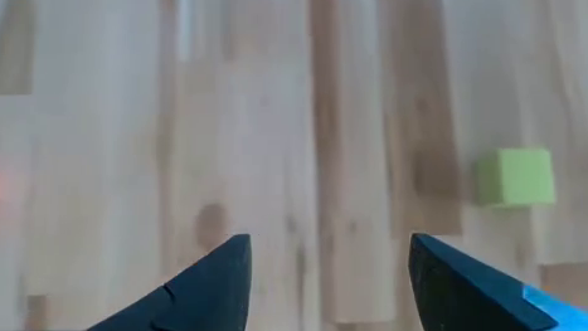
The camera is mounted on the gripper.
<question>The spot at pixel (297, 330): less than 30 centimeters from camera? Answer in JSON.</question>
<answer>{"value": true}</answer>
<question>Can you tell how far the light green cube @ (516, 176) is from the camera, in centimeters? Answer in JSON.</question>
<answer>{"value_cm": 22.2}</answer>
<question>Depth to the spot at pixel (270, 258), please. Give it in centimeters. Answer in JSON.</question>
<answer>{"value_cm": 24.6}</answer>
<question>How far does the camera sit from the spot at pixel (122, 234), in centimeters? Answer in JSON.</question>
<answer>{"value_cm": 24.8}</answer>
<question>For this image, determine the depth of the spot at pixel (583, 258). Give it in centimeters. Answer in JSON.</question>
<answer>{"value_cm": 24.7}</answer>
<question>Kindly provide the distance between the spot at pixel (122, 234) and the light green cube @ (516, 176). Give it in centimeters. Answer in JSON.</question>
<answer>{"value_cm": 23.2}</answer>
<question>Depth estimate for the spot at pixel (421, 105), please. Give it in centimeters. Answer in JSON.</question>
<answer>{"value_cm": 26.2}</answer>
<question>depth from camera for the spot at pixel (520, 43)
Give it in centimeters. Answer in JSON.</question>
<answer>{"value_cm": 27.0}</answer>
